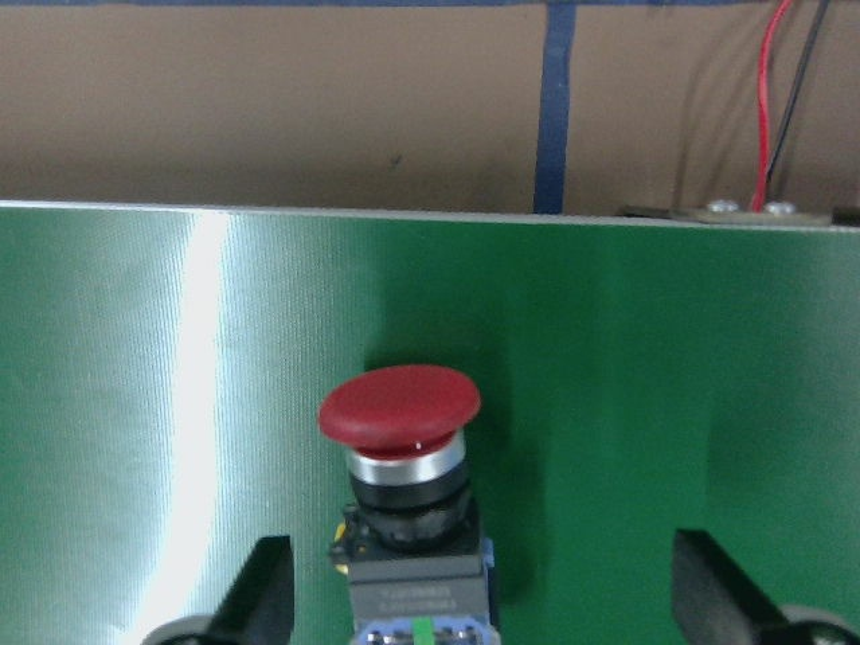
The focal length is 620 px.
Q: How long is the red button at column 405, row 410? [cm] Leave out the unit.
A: 3.8
